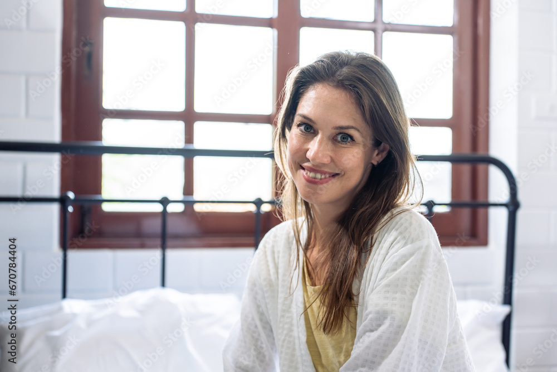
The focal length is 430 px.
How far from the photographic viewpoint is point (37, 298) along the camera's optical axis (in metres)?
1.43

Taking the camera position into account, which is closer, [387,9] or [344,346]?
[344,346]

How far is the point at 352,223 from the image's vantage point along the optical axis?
849 millimetres

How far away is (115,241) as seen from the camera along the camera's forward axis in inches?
60.4

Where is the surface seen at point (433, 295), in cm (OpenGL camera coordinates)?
(25, -18, -69)

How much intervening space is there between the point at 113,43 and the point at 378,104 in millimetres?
1203

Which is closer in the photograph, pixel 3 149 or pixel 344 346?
pixel 344 346

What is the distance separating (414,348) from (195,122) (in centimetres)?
122

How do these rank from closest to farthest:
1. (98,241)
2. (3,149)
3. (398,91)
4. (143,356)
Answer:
1. (398,91)
2. (143,356)
3. (3,149)
4. (98,241)

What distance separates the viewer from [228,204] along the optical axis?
1.69m

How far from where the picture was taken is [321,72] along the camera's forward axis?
829 mm

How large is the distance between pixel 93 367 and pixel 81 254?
24.1 inches

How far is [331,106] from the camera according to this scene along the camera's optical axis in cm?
80

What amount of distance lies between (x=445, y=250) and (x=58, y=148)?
1.42 m

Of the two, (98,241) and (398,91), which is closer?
(398,91)

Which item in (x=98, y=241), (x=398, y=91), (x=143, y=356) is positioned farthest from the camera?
(x=98, y=241)

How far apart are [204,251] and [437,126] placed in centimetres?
108

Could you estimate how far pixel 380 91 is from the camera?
773mm

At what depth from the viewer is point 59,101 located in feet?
4.79

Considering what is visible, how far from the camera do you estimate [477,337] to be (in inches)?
47.9

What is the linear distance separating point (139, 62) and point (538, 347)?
1887 millimetres

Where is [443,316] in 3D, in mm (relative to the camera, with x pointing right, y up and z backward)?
(268, -212, -692)

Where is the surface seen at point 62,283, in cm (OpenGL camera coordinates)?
(-70, -32, -139)
